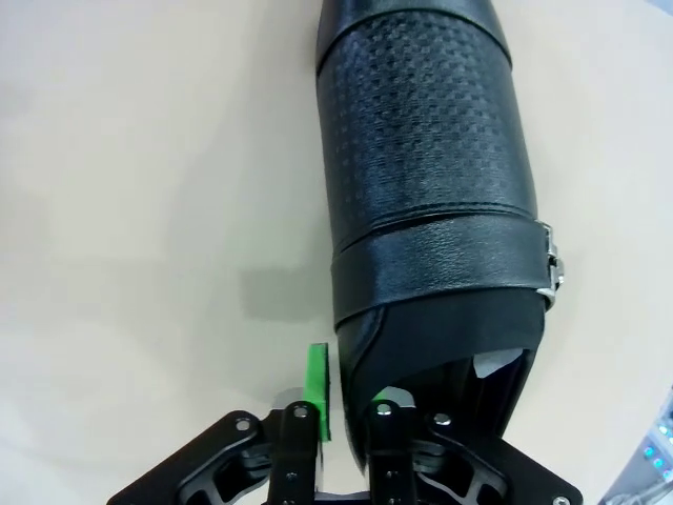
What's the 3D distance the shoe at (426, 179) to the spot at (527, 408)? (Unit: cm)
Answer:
approx 22.1 cm
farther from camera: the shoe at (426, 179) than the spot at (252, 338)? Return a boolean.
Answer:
False
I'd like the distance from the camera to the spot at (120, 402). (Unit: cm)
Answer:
Roughly 21.5 cm.
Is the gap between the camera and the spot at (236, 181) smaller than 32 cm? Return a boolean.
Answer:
True
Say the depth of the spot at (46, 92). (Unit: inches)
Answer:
Close to 5.6 in.
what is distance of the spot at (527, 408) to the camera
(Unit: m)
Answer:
0.243 m, roughly.
